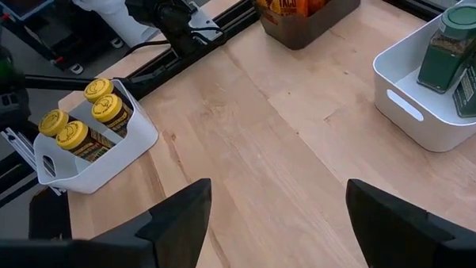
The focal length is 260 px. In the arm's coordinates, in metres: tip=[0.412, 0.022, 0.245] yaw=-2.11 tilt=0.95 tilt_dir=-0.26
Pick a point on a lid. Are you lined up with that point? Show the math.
Lid: pixel (465, 18)
Going straight down, the gripper lands at: (336, 257)
Error right in the picture ≈ 0.186 m
Error up in the picture ≈ 0.228 m
Picture right, in the arm's axes = (cos(yaw), sin(yaw)) = (cos(-2.11), sin(-2.11)) = (-0.513, -0.858)
Picture up, in the arm's axes = (-sin(yaw), cos(yaw)) = (0.858, -0.513)
Move = error right * picture right + error up * picture up = 0.186 * (-0.513, -0.858) + 0.228 * (0.858, -0.513) = (0.100, -0.277) m
New position = tip + move = (0.412, 0.022) + (0.100, -0.277) = (0.512, -0.255) m
Distance to move = sqrt(0.100^2 + (-0.277)^2) = 0.294 m
Lined up (within 0.02 m)? 0.294 >= 0.02, so no
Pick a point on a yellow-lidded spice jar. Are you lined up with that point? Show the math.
Yellow-lidded spice jar: pixel (80, 139)
Going straight down, the gripper lands at: (336, 257)
Error right in the picture ≈ -0.352 m
Error up in the picture ≈ 0.171 m
Picture right, in the arm's axes = (cos(yaw), sin(yaw)) = (cos(-2.11), sin(-2.11)) = (-0.513, -0.858)
Picture up, in the arm's axes = (-sin(yaw), cos(yaw)) = (0.858, -0.513)
Move = error right * picture right + error up * picture up = -0.352 * (-0.513, -0.858) + 0.171 * (0.858, -0.513) = (0.327, 0.214) m
New position = tip + move = (0.412, 0.022) + (0.327, 0.214) = (0.739, 0.236) m
Distance to move = sqrt(0.327^2 + 0.214^2) = 0.391 m
Lined up (within 0.02 m)? 0.391 >= 0.02, so no
